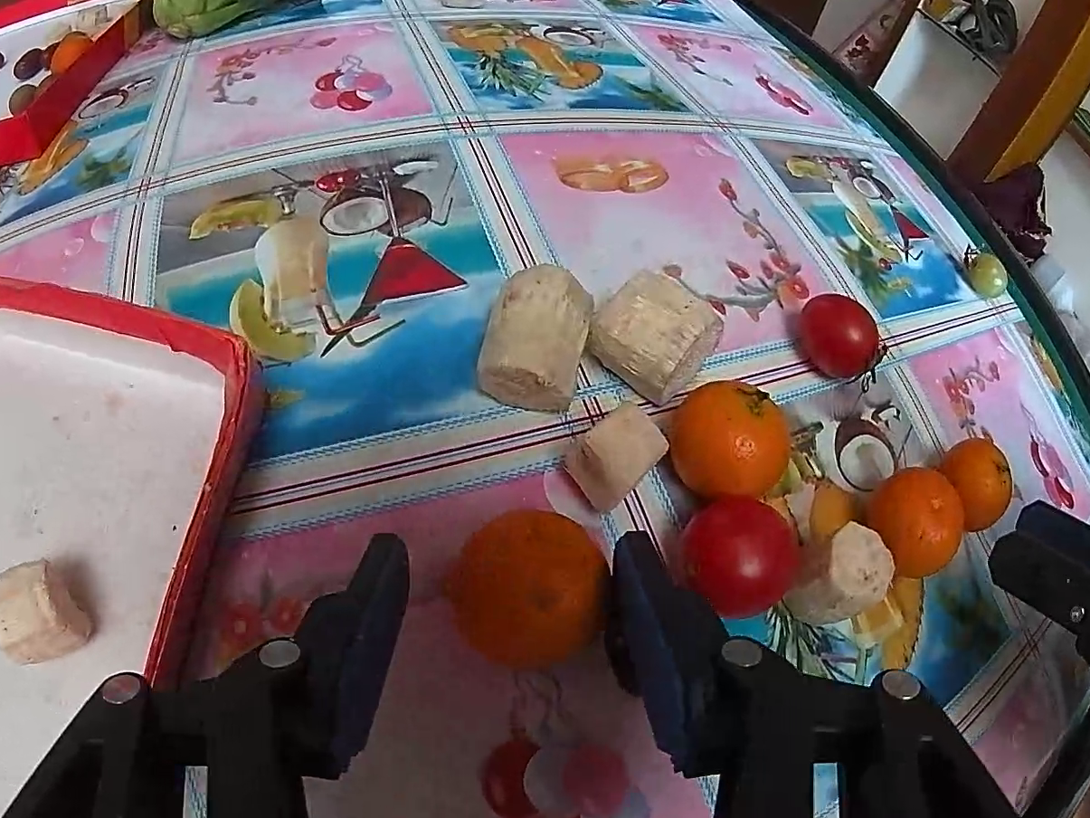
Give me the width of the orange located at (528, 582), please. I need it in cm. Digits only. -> 3.5
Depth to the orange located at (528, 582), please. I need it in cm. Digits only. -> 10.9
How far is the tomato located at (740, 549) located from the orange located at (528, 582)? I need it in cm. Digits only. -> 5.3
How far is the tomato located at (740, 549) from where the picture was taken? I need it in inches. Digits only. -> 4.8
